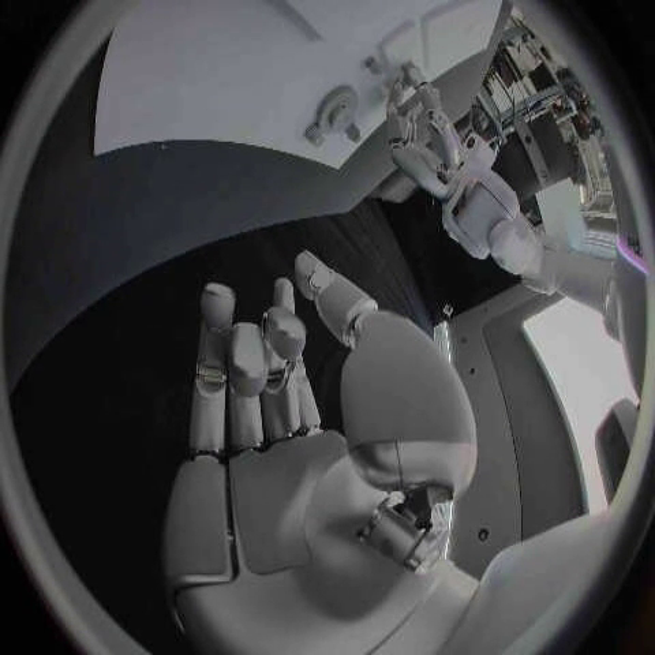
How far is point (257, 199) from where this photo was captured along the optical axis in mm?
269

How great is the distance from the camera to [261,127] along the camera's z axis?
143 mm

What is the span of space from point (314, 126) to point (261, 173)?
90 mm

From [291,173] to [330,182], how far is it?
0.545 ft

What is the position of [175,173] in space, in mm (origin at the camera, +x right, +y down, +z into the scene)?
(-141, -117, 120)

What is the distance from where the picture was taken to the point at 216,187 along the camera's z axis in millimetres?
179

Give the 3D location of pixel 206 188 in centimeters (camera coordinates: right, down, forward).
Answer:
(-13.6, -13.0, 16.9)

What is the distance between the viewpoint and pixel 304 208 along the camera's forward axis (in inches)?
17.25

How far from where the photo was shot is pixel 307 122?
0.568ft

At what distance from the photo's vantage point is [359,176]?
0.479 m

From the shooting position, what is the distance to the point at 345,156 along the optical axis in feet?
1.024

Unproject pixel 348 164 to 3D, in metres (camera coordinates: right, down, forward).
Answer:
(0.061, -0.303, 0.366)

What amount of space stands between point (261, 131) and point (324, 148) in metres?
0.136

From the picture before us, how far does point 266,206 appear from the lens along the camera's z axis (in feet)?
1.013

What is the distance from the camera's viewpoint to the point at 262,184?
0.243 meters
